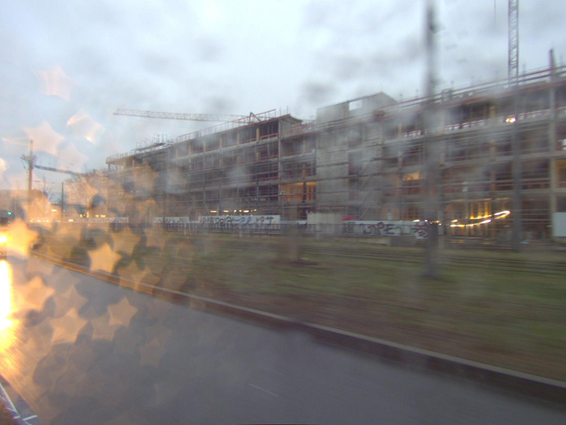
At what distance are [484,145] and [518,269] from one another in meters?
32.1

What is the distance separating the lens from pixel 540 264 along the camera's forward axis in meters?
13.2

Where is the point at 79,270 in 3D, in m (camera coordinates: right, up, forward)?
(-5.88, -1.63, 10.17)

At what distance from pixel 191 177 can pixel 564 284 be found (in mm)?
76070

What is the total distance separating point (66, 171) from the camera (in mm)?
38720

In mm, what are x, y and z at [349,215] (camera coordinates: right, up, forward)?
(9414, -421, 49944)

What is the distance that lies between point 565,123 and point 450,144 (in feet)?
38.6

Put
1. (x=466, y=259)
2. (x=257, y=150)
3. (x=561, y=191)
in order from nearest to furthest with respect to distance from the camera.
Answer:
(x=466, y=259) < (x=561, y=191) < (x=257, y=150)

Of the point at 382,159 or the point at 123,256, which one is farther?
the point at 382,159

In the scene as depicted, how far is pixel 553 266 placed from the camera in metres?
12.7

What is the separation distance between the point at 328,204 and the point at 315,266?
43.1m

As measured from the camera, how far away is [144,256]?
14083 millimetres

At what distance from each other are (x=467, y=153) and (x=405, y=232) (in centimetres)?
1491

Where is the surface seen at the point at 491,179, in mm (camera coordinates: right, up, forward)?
(23540, 3634, 39991)

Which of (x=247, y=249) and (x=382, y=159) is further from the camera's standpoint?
(x=382, y=159)

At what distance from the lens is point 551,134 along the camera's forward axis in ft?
119

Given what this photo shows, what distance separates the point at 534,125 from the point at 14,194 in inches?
2257

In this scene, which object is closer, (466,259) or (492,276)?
(492,276)

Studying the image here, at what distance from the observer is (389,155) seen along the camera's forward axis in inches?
1813

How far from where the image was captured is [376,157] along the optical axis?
49.4m

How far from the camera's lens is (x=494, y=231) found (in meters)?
39.7

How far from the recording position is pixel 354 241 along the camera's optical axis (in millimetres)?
30357

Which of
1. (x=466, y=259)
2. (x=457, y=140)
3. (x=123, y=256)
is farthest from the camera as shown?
(x=457, y=140)
